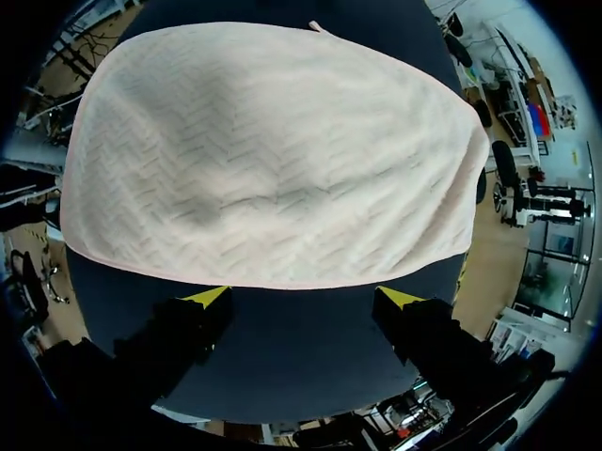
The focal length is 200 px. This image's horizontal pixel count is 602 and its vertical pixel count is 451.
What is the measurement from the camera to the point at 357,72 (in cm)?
19.8

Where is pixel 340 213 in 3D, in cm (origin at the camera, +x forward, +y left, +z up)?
(20.6, -3.6, 1.1)

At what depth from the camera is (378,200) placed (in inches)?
8.43

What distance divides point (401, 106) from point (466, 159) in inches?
6.31

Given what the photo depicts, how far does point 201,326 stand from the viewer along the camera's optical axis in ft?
0.222

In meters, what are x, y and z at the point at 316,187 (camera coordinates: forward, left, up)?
(0.198, -0.011, 0.037)

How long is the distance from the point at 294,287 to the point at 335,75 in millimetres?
257

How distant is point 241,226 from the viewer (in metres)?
0.185

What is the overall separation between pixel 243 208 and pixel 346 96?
0.175 metres

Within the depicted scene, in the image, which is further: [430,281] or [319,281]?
[430,281]

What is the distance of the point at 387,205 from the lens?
218 millimetres

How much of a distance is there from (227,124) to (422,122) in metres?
0.260

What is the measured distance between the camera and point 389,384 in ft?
0.911

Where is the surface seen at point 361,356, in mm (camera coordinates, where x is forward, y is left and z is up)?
(245, -85, -203)

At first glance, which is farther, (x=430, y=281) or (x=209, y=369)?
(x=430, y=281)

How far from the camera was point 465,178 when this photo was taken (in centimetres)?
24.3

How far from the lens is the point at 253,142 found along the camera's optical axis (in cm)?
18.0

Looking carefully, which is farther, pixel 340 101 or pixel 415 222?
pixel 415 222

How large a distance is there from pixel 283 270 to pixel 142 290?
180 millimetres

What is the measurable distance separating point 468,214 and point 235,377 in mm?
455

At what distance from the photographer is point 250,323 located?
0.202m
